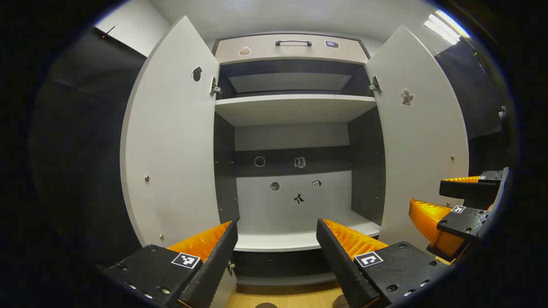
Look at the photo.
lens-to-back panel seen at (292, 189) distance: 62.4 cm
dark bar handle in view: Yes
the shoe cabinet seen at (292, 110) camera distance: 49.1 cm
